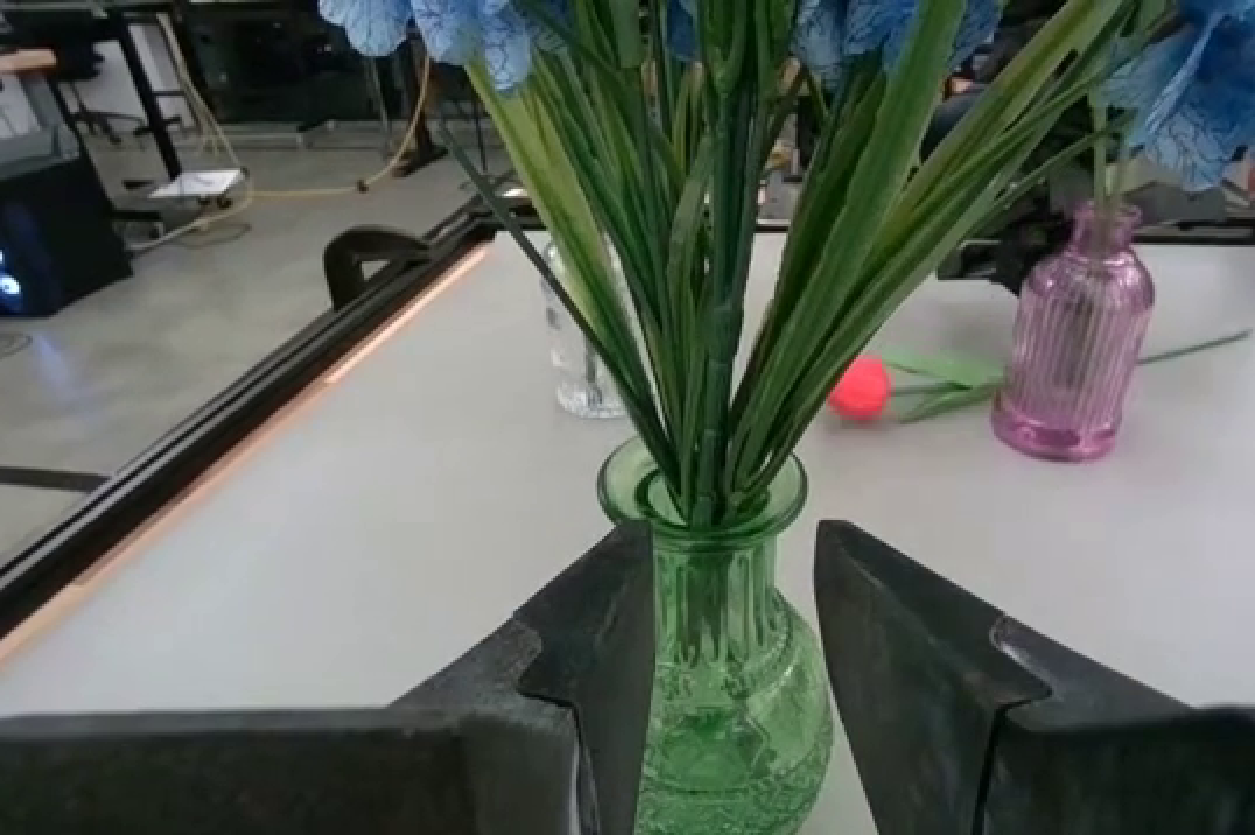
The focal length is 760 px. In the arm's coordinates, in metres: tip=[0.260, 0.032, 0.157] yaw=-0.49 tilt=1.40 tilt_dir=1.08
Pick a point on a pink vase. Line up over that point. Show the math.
Pink vase: pixel (1090, 290)
Spot straight below the gripper: below the picture
Error right in the picture ≈ 0.199 m
Error up in the picture ≈ 0.273 m
Picture right, in the arm's axes = (cos(yaw), sin(yaw)) = (cos(-0.49), sin(-0.49)) = (0.882, -0.471)
Picture up, in the arm's axes = (-sin(yaw), cos(yaw)) = (0.471, 0.882)
Move = error right · picture right + error up · picture up = 0.199 · (0.882, -0.471) + 0.273 · (0.471, 0.882) = (0.304, 0.147) m
New position = tip + move = (0.260, 0.032) + (0.304, 0.147) = (0.564, 0.179) m
Distance to move = √(0.304² + 0.147²) = 0.338 m
Lined up before moving (within 0.02 m)? 0.338 ≥ 0.02, so no
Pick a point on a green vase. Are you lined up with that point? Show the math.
Green vase: pixel (742, 721)
Spot straight below the gripper: below the picture
Error right in the picture ≈ 0.007 m
Error up in the picture ≈ 0.044 m
Picture right, in the arm's axes = (cos(yaw), sin(yaw)) = (cos(-0.49), sin(-0.49)) = (0.882, -0.471)
Picture up, in the arm's axes = (-sin(yaw), cos(yaw)) = (0.471, 0.882)
Move = error right · picture right + error up · picture up = 0.007 · (0.882, -0.471) + 0.044 · (0.471, 0.882) = (0.027, 0.036) m
New position = tip + move = (0.260, 0.032) + (0.027, 0.036) = (0.287, 0.068) m
Distance to move = √(0.027² + 0.036²) = 0.045 m
Lined up (within 0.02 m)? 0.045 ≥ 0.02, so no
